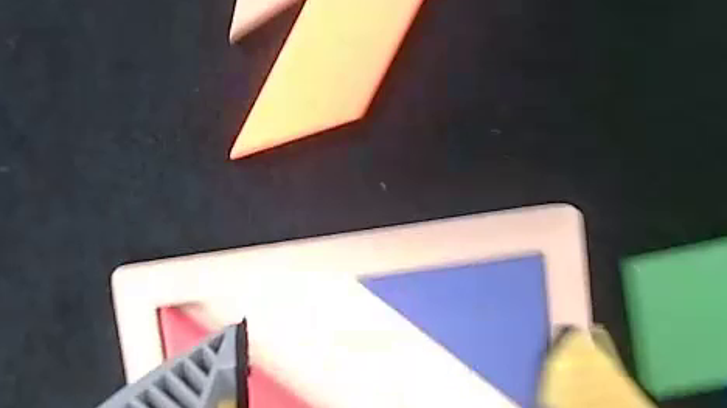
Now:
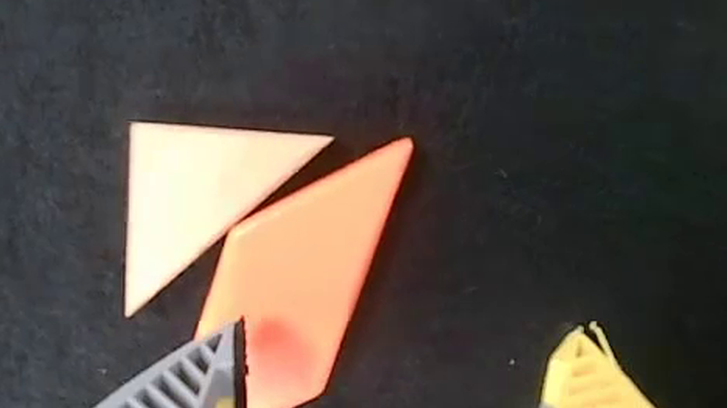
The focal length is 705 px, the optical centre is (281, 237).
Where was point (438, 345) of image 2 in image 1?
[452, 100]
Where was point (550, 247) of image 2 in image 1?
[541, 35]
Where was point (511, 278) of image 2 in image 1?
[511, 55]
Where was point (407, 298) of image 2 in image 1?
[435, 61]
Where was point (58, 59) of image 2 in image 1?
out of view
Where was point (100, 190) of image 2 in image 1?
out of view
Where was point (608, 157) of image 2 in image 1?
out of view
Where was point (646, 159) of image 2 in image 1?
out of view
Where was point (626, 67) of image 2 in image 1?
out of view
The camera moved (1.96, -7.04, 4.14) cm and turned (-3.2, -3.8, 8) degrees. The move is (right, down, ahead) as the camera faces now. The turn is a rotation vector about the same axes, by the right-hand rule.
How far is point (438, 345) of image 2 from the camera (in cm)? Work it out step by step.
Same point in image 1: (452, 100)
Lens distortion: small
Corrected for the turn = (452, 100) rotated by (3.2, 3.8, -8) degrees = (481, 29)
Shift in y = 29 - 345 = -316 px
Pixels from centre = 29 - 237 = -208 px
Depth = (focal length × move down - pixels from centre × move ahead) / shift = (705 × (-7.04) - (-208) × 4.14) / (-316) = (-4963.2 - (-861.12)) / (-316) = -4102.08 / (-316) = 13.0 cm
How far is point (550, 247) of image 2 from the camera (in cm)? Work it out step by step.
Same point in image 1: (541, 35)
Lens distortion: small
Corrected for the turn = (541, 35) rotated by (3.2, 3.8, -8) degrees = (566, -54)
Shift in y = -54 - 247 = -301 px
Pixels from centre = -54 - 237 = -291 px
Depth = (focal length × move down - pixels from centre × move ahead) / shift = (705 × (-7.04) - (-291) × 4.14) / (-301) = (-4963.2 - (-1204.74)) / (-301) = -3758.46 / (-301) = 12.5 cm
